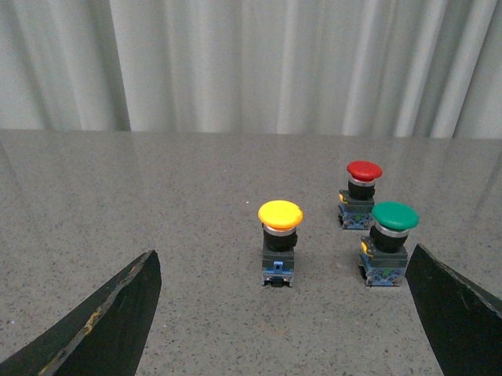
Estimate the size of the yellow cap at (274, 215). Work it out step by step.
True size ~ 3.8 cm
Edge pixels: (258, 215), (302, 215)
Apparent size = 302 - 258 = 44 px
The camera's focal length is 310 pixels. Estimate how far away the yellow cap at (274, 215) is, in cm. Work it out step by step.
Depth = focal length * true size / apparent size = 310 * 3.8 / 44 = 26.8 cm
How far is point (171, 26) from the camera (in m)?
0.610
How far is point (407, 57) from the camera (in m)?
0.621
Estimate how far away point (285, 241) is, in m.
0.272
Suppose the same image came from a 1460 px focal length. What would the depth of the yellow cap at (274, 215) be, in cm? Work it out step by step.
Depth = focal length * true size / apparent size = 1460 * 3.8 / 44 = 126.1 cm
